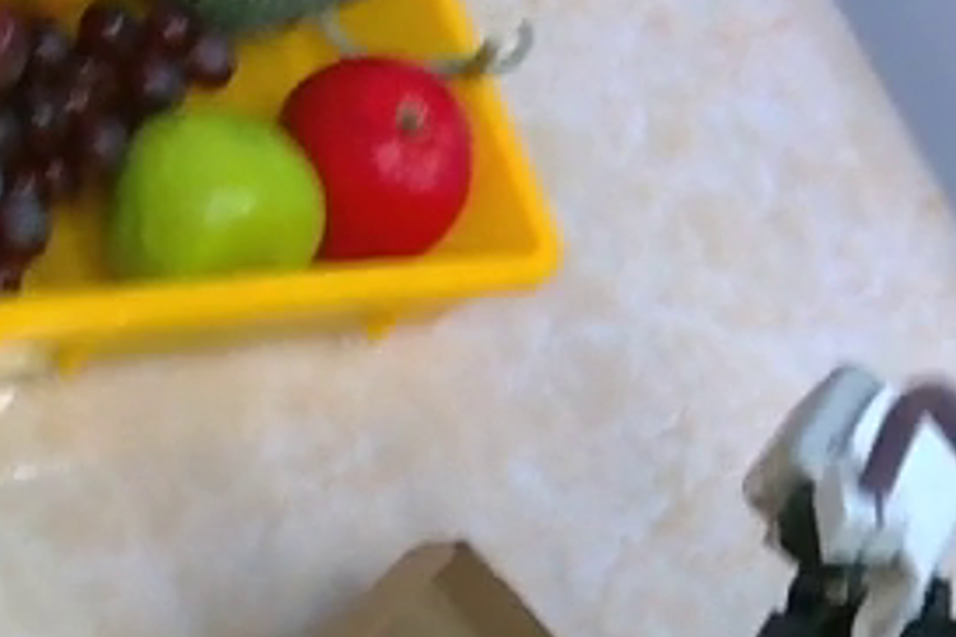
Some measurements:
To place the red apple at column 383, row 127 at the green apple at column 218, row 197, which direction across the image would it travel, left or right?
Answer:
left
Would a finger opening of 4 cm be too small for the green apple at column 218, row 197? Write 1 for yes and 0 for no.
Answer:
1
